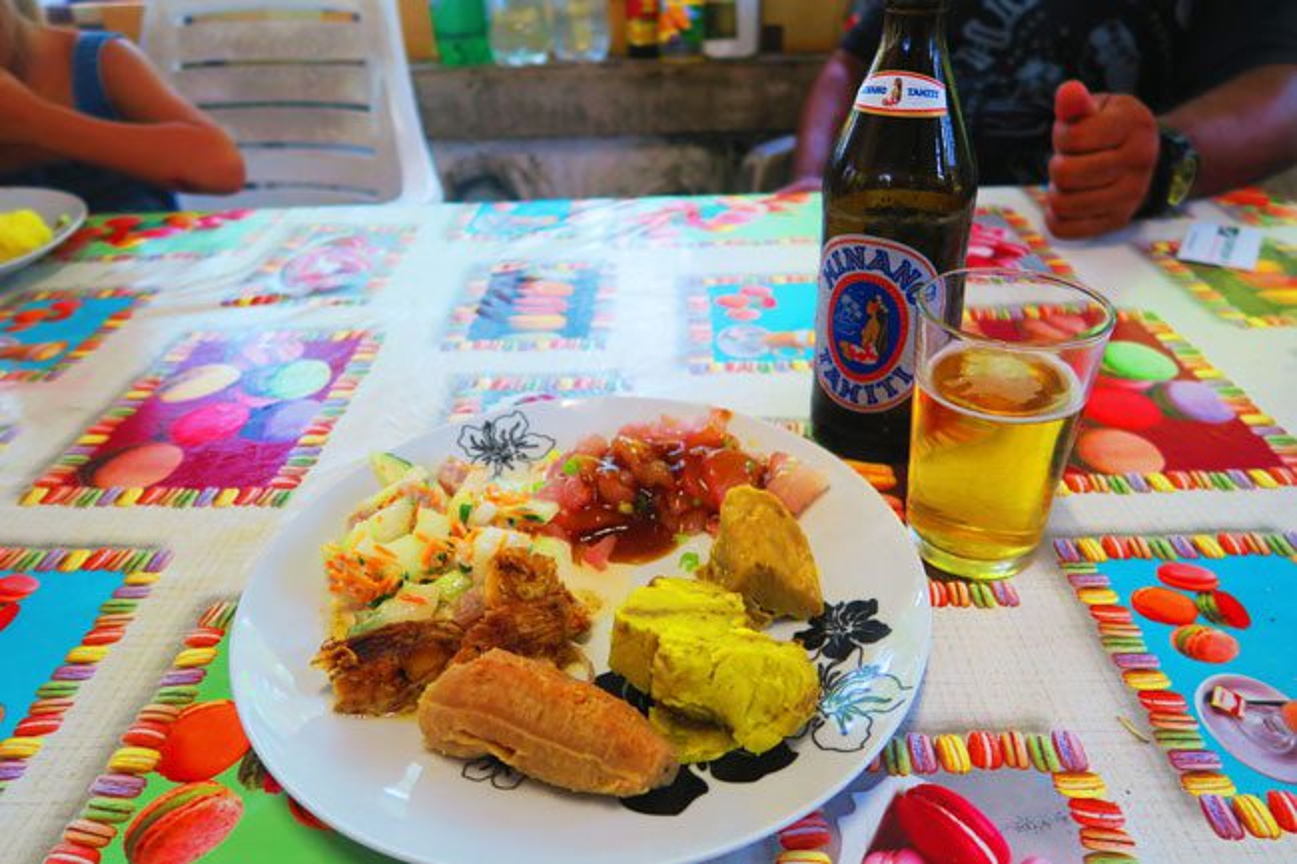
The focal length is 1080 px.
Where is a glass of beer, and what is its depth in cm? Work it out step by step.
Position in the image: (998, 410)
Endpoints: (958, 573), (1026, 270)
Span in the image = √((1026 - 958)² + (573 - 270)²) = 311 px
Physical span ≈ 12.1 cm
Distance from the camera = focal length · physical span / span in the image = 1080 · 12.1 / 311 = 42.0 cm
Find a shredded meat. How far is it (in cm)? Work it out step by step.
Position in the image: (459, 637)
Endpoints: (334, 685), (569, 593)
Span in the image = √((569 - 334)² + (685 - 593)²) = 252 px
Physical span ≈ 8.9 cm
Distance from the camera = focal length · physical span / span in the image = 1080 · 8.9 / 252 = 38.1 cm
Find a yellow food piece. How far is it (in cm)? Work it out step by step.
Position in the image: (711, 669)
Endpoints: (619, 609), (797, 729)
Span in the image = √((797 - 619)² + (729 - 609)²) = 215 px
Physical span ≈ 7.0 cm
Distance from the camera = focal length · physical span / span in the image = 1080 · 7.0 / 215 = 35.2 cm
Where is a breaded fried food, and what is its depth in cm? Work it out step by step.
Position in the image: (543, 727)
Endpoints: (424, 691), (677, 767)
Span in the image = √((677 - 424)² + (767 - 691)²) = 264 px
Physical span ≈ 8.3 cm
Distance from the camera = focal length · physical span / span in the image = 1080 · 8.3 / 264 = 34.0 cm
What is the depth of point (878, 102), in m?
0.468
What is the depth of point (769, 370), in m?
0.592
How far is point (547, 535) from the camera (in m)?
0.455
